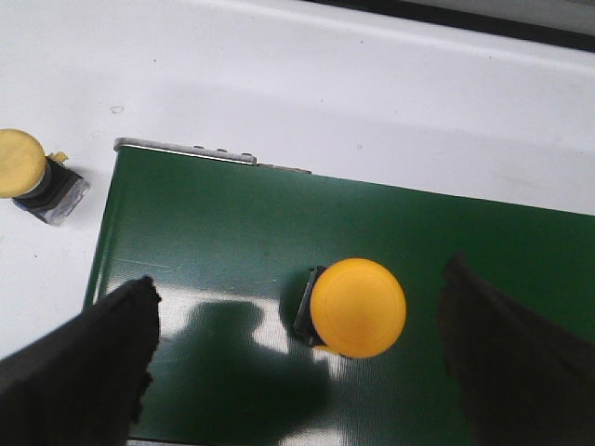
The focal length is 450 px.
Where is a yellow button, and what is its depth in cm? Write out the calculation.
Location: (358, 308)
Opposite edges: (358, 258), (358, 357)
Apparent span = 357 − 258 = 99 px
Real span ≈ 3.6 cm
Distance from the camera = focal length × real span ÷ apparent span = 450 × 3.6 ÷ 99 = 16.4 cm
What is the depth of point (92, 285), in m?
0.241
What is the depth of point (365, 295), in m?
0.168
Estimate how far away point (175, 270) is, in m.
0.246
